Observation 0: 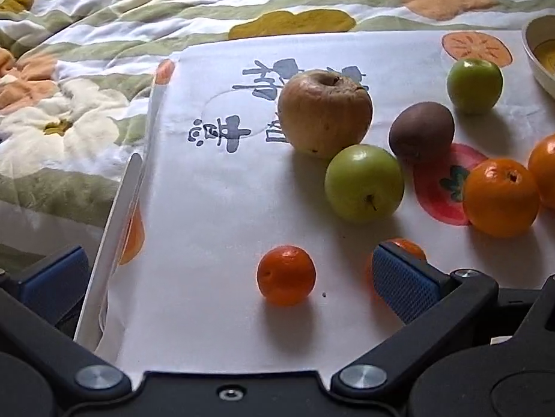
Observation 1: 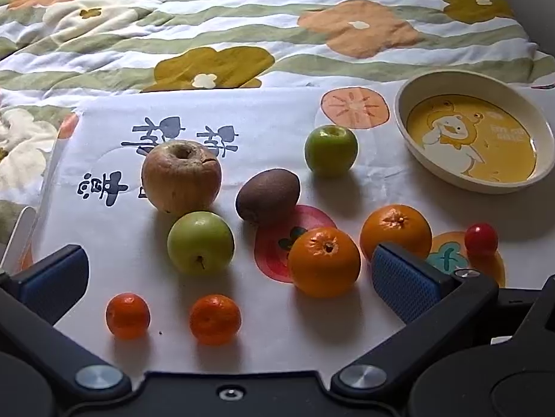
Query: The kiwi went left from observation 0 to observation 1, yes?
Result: yes
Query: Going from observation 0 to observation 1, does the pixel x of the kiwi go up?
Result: no
